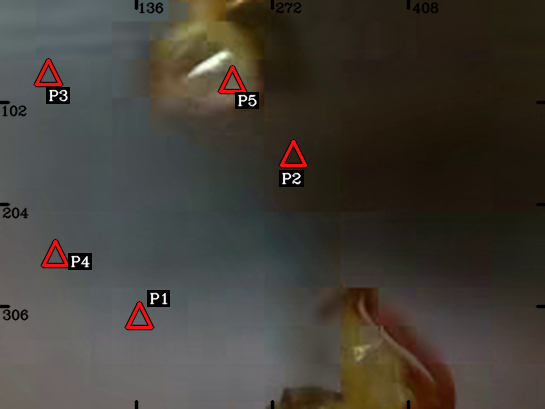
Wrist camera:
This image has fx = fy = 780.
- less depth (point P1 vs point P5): Point P5
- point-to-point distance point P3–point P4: 31 mm
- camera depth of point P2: 123 mm
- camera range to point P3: 120 mm
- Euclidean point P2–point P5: 20 mm
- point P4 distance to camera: 133 mm
